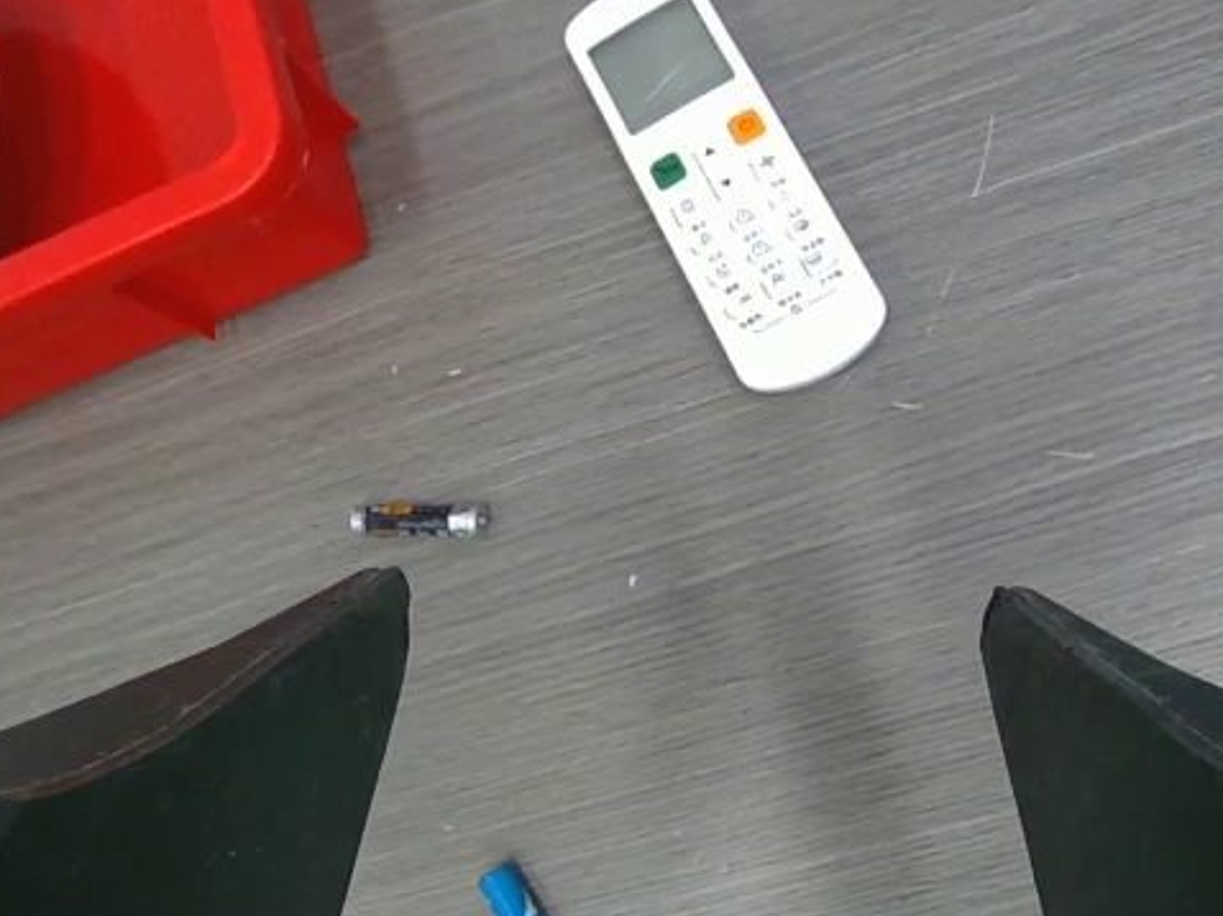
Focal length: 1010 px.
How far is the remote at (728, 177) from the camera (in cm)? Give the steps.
True size ≈ 4.5 cm
Edge pixels: (656, 216), (794, 143)
Apparent size = sqrt((794 - 656)^2 + (216 - 143)^2) = 156 px
Depth = focal length * true size / apparent size = 1010 * 4.5 / 156 = 29.1 cm
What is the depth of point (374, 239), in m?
0.337
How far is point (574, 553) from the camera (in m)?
0.303
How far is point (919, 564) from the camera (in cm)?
28.3
